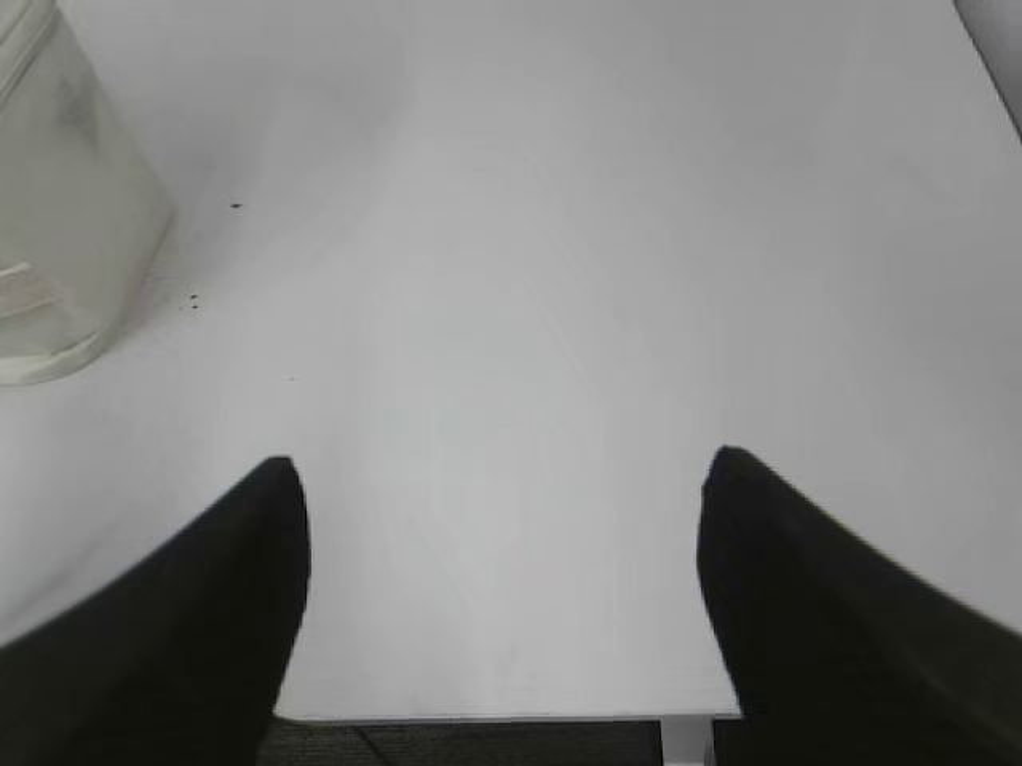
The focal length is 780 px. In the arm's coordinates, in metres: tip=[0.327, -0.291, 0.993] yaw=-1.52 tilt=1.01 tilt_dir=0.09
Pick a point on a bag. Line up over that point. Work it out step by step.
Bag: pixel (58, 209)
Spot straight below the gripper: (535, 732)
Gap right in the picture ≈ -0.197 m
Gap up in the picture ≈ 0.197 m
Picture right, in the arm's axes = (cos(yaw), sin(yaw)) = (cos(-1.52), sin(-1.52)) = (0.051, -0.999)
Picture up, in the arm's axes = (-sin(yaw), cos(yaw)) = (0.999, 0.051)
Move = gap right * picture right + gap up * picture up = -0.197 * (0.051, -0.999) + 0.197 * (0.999, 0.051) = (0.187, 0.207) m
Target = tip + move = (0.327, -0.291) + (0.187, 0.207) = (0.514, -0.084) m
Length of the move = sqrt(0.187^2 + 0.207^2) = 0.279 m
Already lined up (within 0.02 m)? 0.279 >= 0.02, so no
